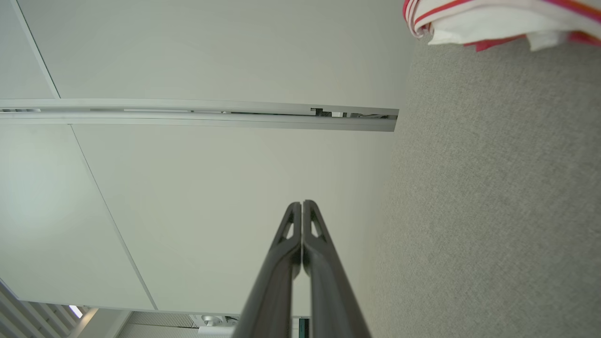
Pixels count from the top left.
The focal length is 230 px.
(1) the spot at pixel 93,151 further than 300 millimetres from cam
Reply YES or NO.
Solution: YES.
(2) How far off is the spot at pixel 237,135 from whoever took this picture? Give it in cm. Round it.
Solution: Estimated at 69 centimetres.
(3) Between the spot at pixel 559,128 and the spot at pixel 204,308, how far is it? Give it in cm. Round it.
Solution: Straight line: 124 centimetres.
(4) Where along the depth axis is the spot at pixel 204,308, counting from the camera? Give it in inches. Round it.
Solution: Depth: 41 inches.
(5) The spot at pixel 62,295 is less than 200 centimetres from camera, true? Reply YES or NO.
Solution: YES.
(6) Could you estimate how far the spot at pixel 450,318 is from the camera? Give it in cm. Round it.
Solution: The spot at pixel 450,318 sits about 21 centimetres away.
